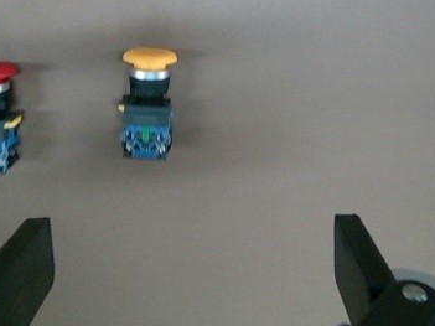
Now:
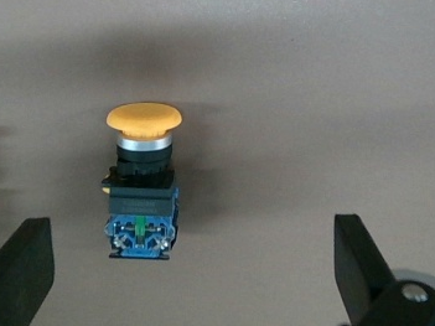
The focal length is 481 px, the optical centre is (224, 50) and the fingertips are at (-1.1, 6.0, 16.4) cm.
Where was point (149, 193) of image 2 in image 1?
[153, 110]
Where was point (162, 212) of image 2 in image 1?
[162, 124]
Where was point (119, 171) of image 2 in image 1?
[131, 95]
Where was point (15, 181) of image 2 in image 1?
[52, 104]
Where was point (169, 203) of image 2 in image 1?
[166, 119]
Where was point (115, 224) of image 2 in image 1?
[128, 133]
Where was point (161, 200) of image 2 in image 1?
[161, 115]
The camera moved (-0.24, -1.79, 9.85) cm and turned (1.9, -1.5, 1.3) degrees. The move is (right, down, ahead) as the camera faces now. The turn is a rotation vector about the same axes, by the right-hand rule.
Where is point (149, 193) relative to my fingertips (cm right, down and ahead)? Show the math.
Same point in image 1: (153, 110)
Lens distortion: small
With the camera's turn undone = (153, 110) rotated by (-1.9, 1.5, -1.3) degrees = (167, 127)
Disparity in y = 127 − 193 = -66 px
Pixels from centre = 127 − 50 = 77 px
Depth = (focal length × move down − pixels from centre × move ahead) / disparity = (481 × (-1.79) − 77 × 9.85) / (-66) = (-860.99 − 758.45) / (-66) = -1619.44 / (-66) = 24.5 cm
Right of the camera = (x − centre x) × depth / focal length = (149 − 224) × 24.5 / 481 = -3.8 cm
Down from the camera = (y − centre y) × depth / focal length = (193 − 50) × 24.5 / 481 = 7.3 cm
Offset = (right, down, depth) − fingertips = (-3.8, 7.3, 24.5) − (-1.1, 6.0, 16.4) = (-2.7, 1.3, 8.1) cm
Between the fingers? no
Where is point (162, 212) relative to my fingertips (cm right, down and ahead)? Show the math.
Same point in image 1: (162, 124)
Lens distortion: small
With the camera's turn undone = (162, 124) rotated by (-1.9, 1.5, -1.3) degrees = (176, 141)
Disparity in y = 141 − 212 = -71 px
Pixels from centre = 141 − 50 = 91 px
Depth = (focal length × move down − pixels from centre × move ahead) / disparity = (481 × (-1.79) − 91 × 9.85) / (-71) = (-860.99 − 896.35) / (-71) = -1757.34 / (-71) = 24.8 cm
Right of the camera = (x − centre x) × depth / focal length = (162 − 224) × 24.8 / 481 = -3.2 cm
Down from the camera = (y − centre y) × depth / focal length = (212 − 50) × 24.8 / 481 = 8.4 cm
Offset = (right, down, depth) − fingertips = (-3.2, 8.4, 24.8) − (-1.1, 6.0, 16.4) = (-2.1, 2.4, 8.4) cm
Between the fingers? no
